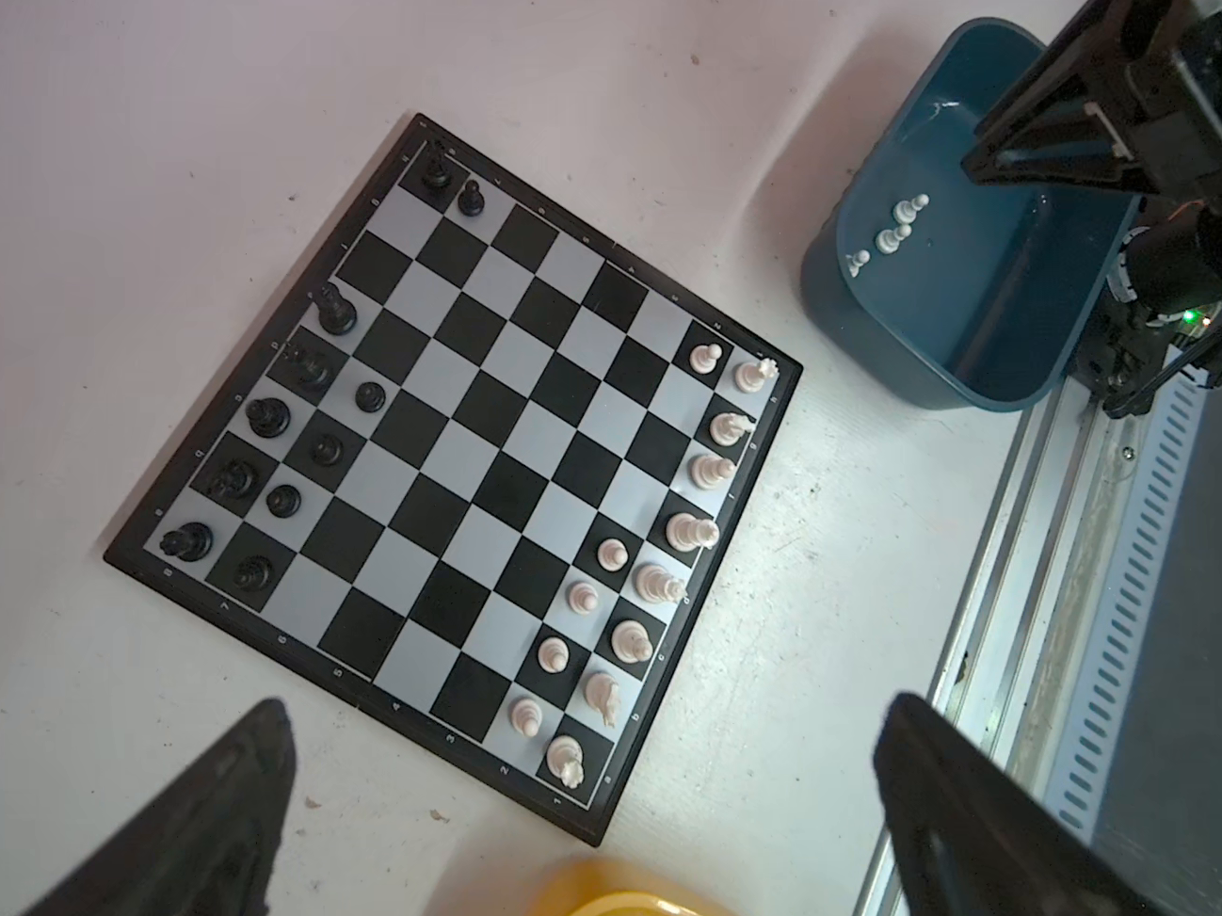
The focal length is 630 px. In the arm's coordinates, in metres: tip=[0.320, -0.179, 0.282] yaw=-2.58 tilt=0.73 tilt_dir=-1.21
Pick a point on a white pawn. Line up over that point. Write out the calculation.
White pawn: pixel (712, 470)
Where the gripper would land: (491, 604)
Offset right in the picture ≈ 0.123 m
Offset up in the picture ≈ 0.067 m
Picture right, in the arm's axes = (cos(yaw), sin(yaw)) = (cos(-2.58), sin(-2.58)) = (-0.846, -0.533)
Picture up, in the arm's axes = (-sin(yaw), cos(yaw)) = (0.533, -0.846)
Move = offset right · picture right + offset up · picture up = 0.123 · (-0.846, -0.533) + 0.067 · (0.533, -0.846) = (-0.068, -0.122) m
Target = tip + move = (0.320, -0.179) + (-0.068, -0.122) = (0.252, -0.301) m
Length of the move = √((-0.068)² + (-0.122)²) = 0.140 m
Lined up before moving (within 0.02 m)? 0.140 ≥ 0.02, so no
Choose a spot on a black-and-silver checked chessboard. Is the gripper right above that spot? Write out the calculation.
Black-and-silver checked chessboard: pixel (523, 336)
Where the gripper would land: (491, 604)
Offset right in the picture ≈ 0.015 m
Offset up in the picture ≈ 0.140 m
Picture right, in the arm's axes = (cos(yaw), sin(yaw)) = (cos(-2.58), sin(-2.58)) = (-0.846, -0.533)
Picture up, in the arm's axes = (-sin(yaw), cos(yaw)) = (0.533, -0.846)
Move = offset right · picture right + offset up · picture up = 0.015 · (-0.846, -0.533) + 0.140 · (0.533, -0.846) = (0.062, -0.126) m
Target = tip + move = (0.320, -0.179) + (0.062, -0.126) = (0.382, -0.305) m
Length of the move = √(0.062² + (-0.126)²) = 0.140 m
Lined up (within 0.02 m)? 0.140 ≥ 0.02, so no
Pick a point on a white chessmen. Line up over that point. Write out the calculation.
White chessmen: pixel (561, 752)
Where the gripper would land: (491, 604)
Offset right in the picture ≈ 0.038 m
Offset up in the picture ≈ -0.068 m
Picture right, in the arm's axes = (cos(yaw), sin(yaw)) = (cos(-2.58), sin(-2.58)) = (-0.846, -0.533)
Picture up, in the arm's axes = (-sin(yaw), cos(yaw)) = (0.533, -0.846)
Move = offset right · picture right + offset up · picture up = 0.038 · (-0.846, -0.533) + (-0.068) · (0.533, -0.846) = (-0.068, 0.037) m
Target = tip + move = (0.320, -0.179) + (-0.068, 0.037) = (0.252, -0.142) m
Length of the move = √((-0.068)² + 0.037²) = 0.077 m
Lined up before moving (within 0.02 m)? 0.077 ≥ 0.02, so no
